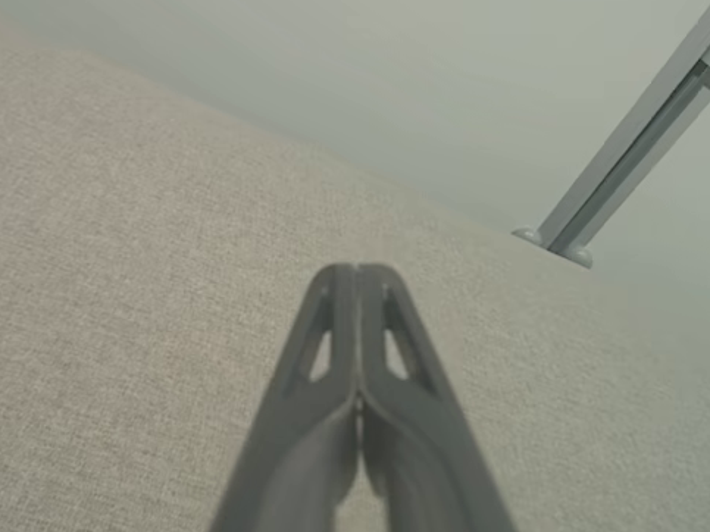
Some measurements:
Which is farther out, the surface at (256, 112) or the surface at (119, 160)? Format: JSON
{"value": "surface at (256, 112)"}
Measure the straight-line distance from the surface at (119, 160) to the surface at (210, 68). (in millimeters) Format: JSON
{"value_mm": 393}
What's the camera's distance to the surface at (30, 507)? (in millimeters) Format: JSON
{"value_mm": 218}
